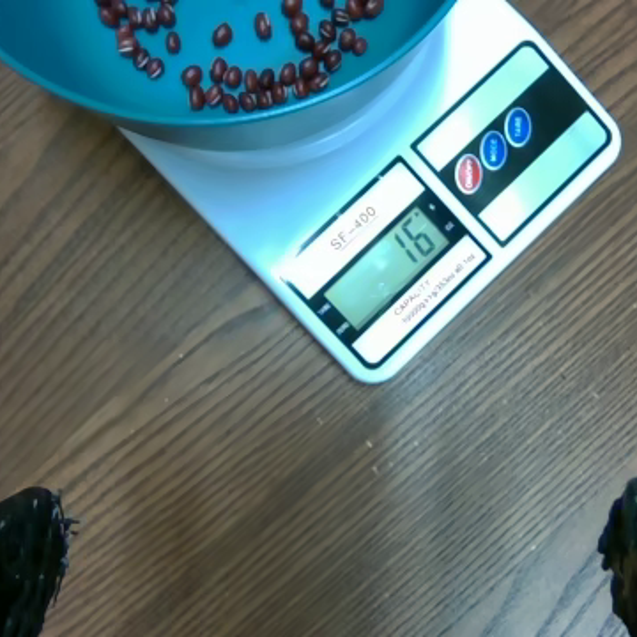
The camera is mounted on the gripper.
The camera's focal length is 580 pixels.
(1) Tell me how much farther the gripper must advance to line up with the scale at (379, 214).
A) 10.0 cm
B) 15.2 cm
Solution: B) 15.2 cm
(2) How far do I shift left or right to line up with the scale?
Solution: 1.4 cm right
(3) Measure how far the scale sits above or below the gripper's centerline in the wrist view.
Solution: 1.0 cm up
